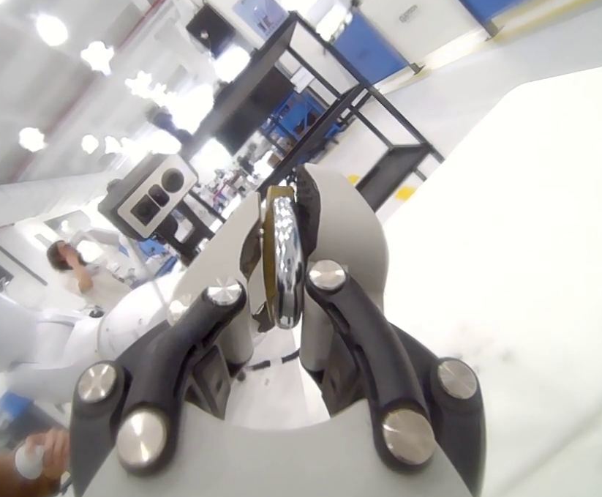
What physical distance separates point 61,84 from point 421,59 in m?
4.106

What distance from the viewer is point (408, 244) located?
1.799 ft

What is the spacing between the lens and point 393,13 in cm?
344.6

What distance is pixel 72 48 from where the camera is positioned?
10.791 feet

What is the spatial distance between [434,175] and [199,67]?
494.1 centimetres

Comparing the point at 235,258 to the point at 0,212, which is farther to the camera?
the point at 0,212

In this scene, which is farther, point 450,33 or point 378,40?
point 378,40

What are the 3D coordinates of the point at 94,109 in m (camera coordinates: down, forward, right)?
(-1.772, 4.214, -2.679)

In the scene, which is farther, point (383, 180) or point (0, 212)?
point (0, 212)

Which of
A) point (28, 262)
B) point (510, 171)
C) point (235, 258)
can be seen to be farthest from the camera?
point (28, 262)

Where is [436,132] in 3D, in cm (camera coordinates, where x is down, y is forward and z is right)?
(-87.4, 262.5, 103.0)

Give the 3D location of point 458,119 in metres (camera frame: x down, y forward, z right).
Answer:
(-0.904, 2.423, 1.119)

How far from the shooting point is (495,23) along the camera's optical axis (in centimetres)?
281.9

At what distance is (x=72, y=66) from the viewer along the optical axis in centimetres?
351.7

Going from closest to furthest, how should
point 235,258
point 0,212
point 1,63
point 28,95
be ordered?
point 235,258 < point 1,63 < point 28,95 < point 0,212

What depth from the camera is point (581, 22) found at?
6.021 feet

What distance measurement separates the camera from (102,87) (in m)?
4.111

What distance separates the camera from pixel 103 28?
3435 mm

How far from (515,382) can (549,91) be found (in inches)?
17.84

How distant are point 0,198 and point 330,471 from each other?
5.028m

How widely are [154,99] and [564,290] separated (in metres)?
5.515

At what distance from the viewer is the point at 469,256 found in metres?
0.421

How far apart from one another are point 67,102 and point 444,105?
422.6 centimetres
